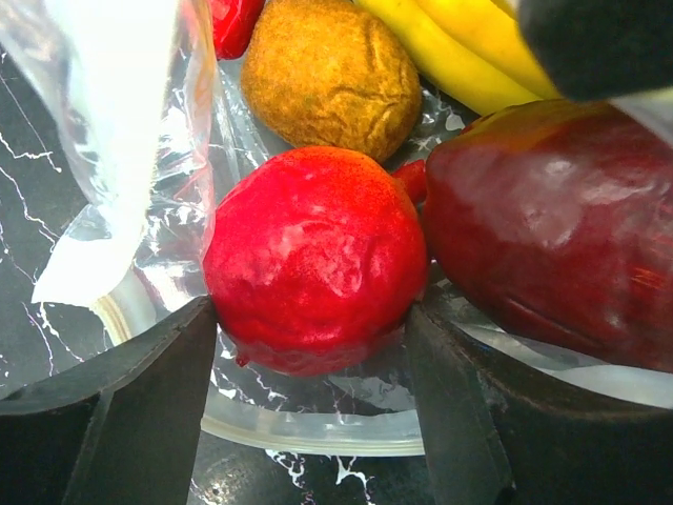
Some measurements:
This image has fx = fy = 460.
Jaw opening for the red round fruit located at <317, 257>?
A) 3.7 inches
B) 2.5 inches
B
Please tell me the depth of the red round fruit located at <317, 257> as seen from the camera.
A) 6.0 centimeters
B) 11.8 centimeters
B
